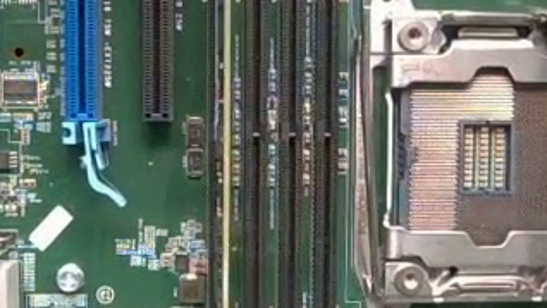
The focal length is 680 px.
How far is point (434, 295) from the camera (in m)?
0.20
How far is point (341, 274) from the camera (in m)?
0.20
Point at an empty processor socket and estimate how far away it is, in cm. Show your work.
Location: (487, 148)
Edges: (482, 15), (485, 304)
Apparent span = √((485 - 482)² + (304 - 15)²) = 289 px
Real span ≈ 8.4 cm
Distance from the camera = focal length · real span / apparent span = 680 · 8.4 / 289 = 19.8 cm
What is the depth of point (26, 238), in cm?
19.8
